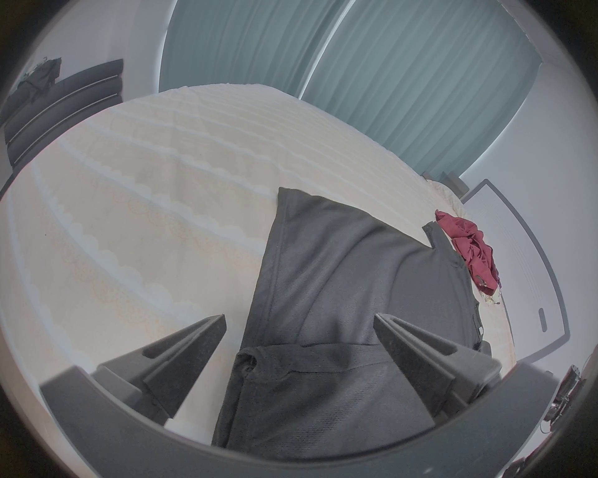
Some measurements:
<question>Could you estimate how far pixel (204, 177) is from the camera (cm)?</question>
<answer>17</answer>
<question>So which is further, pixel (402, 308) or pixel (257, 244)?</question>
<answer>pixel (402, 308)</answer>
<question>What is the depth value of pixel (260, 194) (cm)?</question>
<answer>19</answer>
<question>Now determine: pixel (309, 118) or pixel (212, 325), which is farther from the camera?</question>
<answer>pixel (309, 118)</answer>
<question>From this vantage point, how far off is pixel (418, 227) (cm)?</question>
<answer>37</answer>
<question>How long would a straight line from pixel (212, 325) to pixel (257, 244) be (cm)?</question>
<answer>9</answer>
